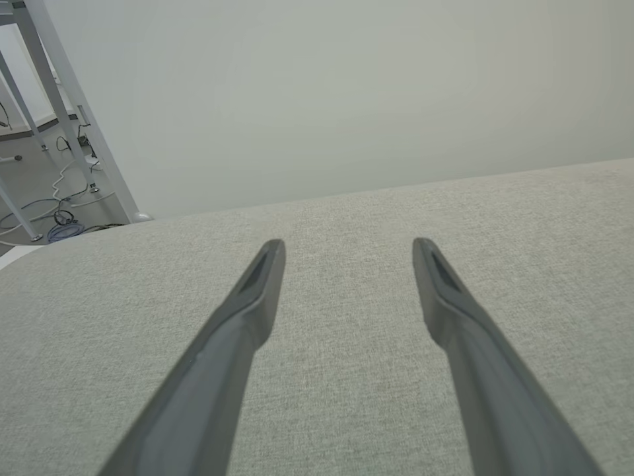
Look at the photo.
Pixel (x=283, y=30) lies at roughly 47.7 centimetres from the camera.
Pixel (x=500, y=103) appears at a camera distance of 54.3 centimetres.
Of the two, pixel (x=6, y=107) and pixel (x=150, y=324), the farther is pixel (x=6, y=107).
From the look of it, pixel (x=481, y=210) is 30.6 centimetres from the camera.
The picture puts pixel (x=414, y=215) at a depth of 31.3 centimetres.
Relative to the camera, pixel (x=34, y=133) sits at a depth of 216.1 centimetres.
